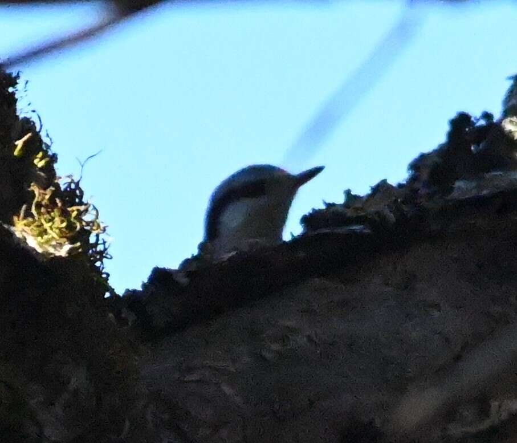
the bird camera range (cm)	41.3
